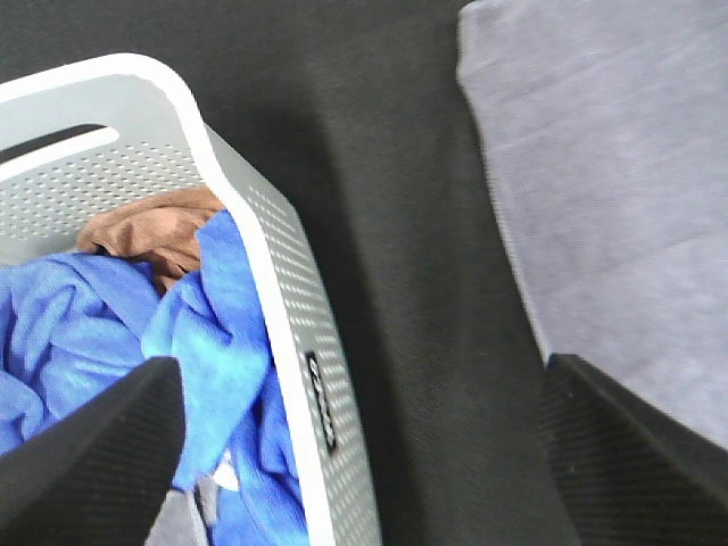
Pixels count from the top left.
Estimate depth: the spot at (x=117, y=264). Give it in centimeters. Approximately 40.0 cm
What's the distance to the spot at (x=532, y=215) from the camera position, in centimeters? Approximately 41.1 cm
How far does the spot at (x=532, y=215) sit from the spot at (x=669, y=479), in centimeters? Approximately 34.8 cm
Work out which of the spot at (x=669, y=479) and the spot at (x=311, y=64) is closer to the camera. The spot at (x=669, y=479)
